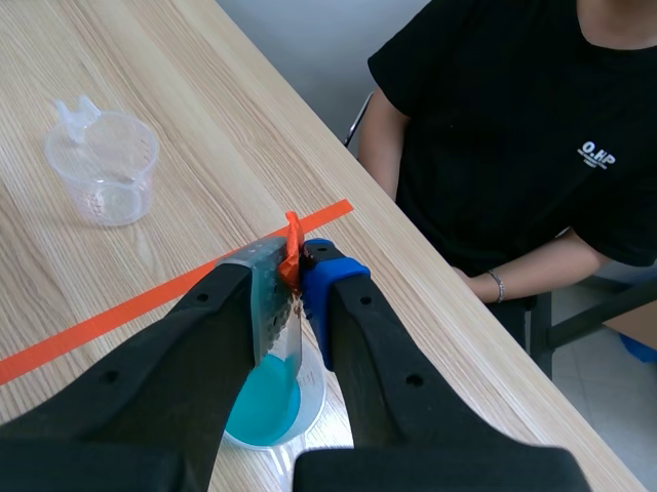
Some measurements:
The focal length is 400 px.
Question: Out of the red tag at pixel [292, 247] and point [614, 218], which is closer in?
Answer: the red tag at pixel [292, 247]

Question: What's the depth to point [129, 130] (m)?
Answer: about 0.401 metres

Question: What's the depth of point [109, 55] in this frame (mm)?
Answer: about 544 millimetres

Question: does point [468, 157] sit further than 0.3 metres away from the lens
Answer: yes

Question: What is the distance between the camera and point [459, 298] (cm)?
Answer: about 51.0 centimetres

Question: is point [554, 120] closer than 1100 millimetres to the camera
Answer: yes

